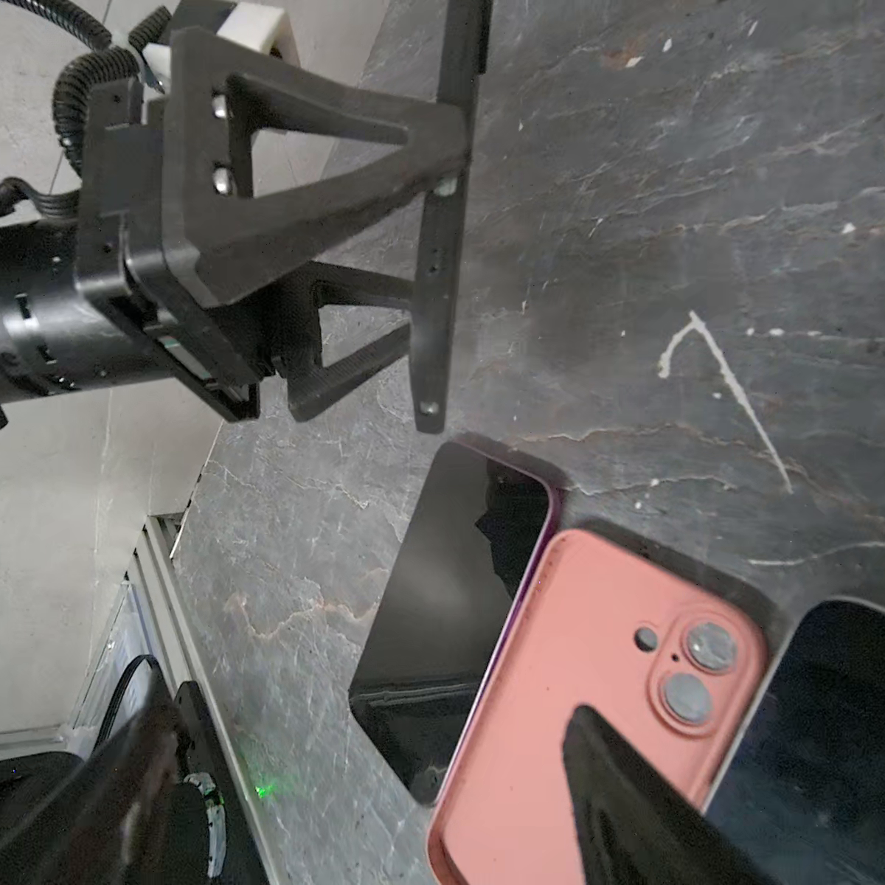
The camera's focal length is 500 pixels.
For the black phone near (450, 584) to line up with the gripper, a person would need to move it in this view to the left.
Increasing the gripper's distance from the pink case near (557, 691) requires a lateral move to the left.
